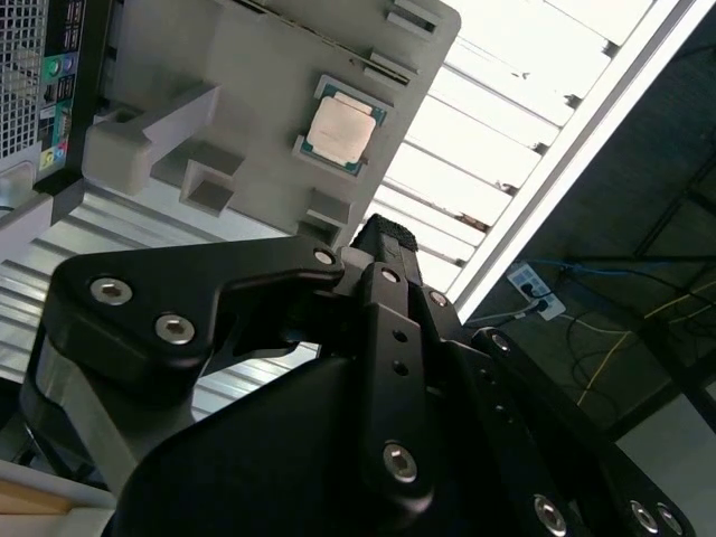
Depth to the point at (698, 74), please. (in metres) 1.047 m
Which sits in front relative to the camera, the point at (316, 417) or the point at (90, 110)? the point at (316, 417)
Which of the point at (524, 165) and the point at (691, 439) is at the front, depth-wise? the point at (524, 165)
Range to the point at (444, 519)? (in metres) 0.066 m
How far from the camera would you say the point at (459, 213) is? (in metres) 0.383 m
Find the real distance, not the image one, between the point at (524, 165) and the point at (698, 74). (in metres) 1.040 m
